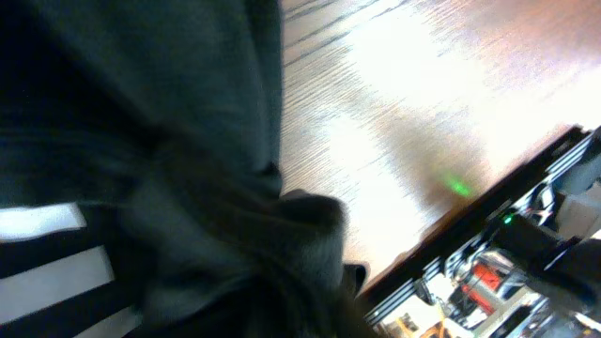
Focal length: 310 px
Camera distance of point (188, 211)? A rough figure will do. 12 centimeters
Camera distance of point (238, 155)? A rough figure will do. 16 centimeters
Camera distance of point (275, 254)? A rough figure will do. 8 centimeters
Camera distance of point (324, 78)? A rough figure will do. 18 centimeters
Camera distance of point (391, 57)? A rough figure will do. 20 centimeters
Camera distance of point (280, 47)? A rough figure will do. 15 centimeters
